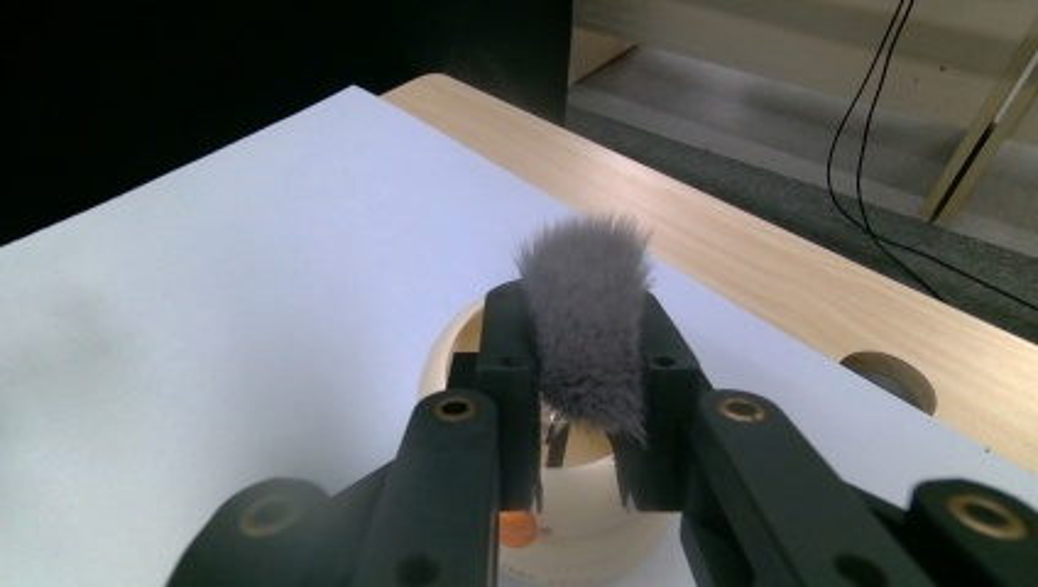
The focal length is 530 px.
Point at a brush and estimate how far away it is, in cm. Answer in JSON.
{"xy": [571, 297], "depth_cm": 8.5}
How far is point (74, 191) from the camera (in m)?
0.864
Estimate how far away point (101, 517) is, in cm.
26.9
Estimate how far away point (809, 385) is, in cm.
28.2
